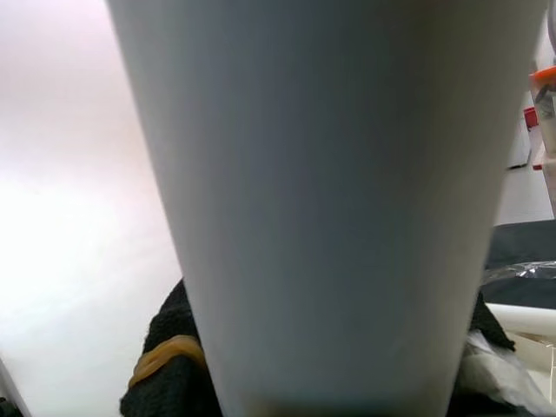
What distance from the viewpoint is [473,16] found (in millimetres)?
40

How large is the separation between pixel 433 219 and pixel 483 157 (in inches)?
0.42

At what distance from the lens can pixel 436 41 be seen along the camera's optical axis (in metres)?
0.040

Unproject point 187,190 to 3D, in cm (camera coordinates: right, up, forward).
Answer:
(-1.4, 0.2, 5.3)

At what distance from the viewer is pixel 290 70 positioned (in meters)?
0.040

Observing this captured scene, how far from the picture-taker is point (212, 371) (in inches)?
2.62

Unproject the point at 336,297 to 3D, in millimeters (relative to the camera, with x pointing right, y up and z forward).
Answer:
(8, -13, 52)

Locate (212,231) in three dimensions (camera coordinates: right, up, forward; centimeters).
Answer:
(-1.0, -0.4, 5.4)

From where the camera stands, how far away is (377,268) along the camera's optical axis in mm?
50

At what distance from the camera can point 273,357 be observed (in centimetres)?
6.0

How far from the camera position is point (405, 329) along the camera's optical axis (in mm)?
57

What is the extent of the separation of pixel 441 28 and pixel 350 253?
0.029m

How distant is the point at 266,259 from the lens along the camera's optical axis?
5.1 centimetres

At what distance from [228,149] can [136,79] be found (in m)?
0.019

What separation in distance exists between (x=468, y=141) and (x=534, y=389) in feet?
0.161

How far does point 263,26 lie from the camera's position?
1.55 inches
